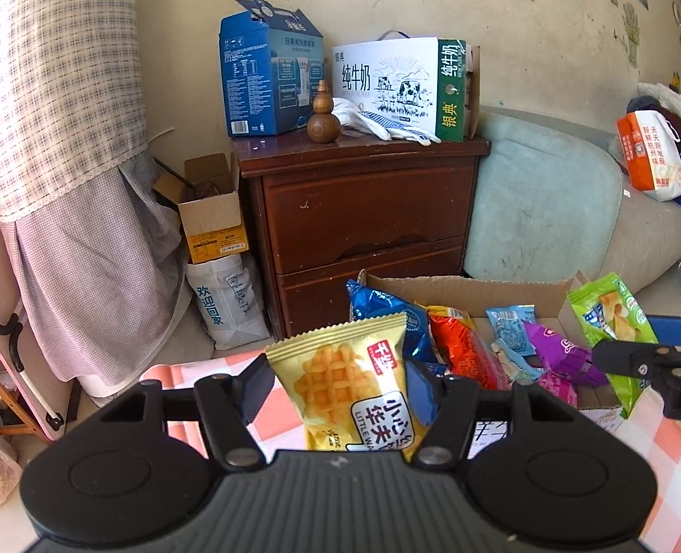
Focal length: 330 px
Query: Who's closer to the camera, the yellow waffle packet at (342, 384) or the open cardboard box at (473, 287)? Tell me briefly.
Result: The yellow waffle packet is closest.
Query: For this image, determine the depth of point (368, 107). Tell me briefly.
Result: Somewhere near 65.5 centimetres.
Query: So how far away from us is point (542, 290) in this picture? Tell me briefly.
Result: 35.9 centimetres from the camera.
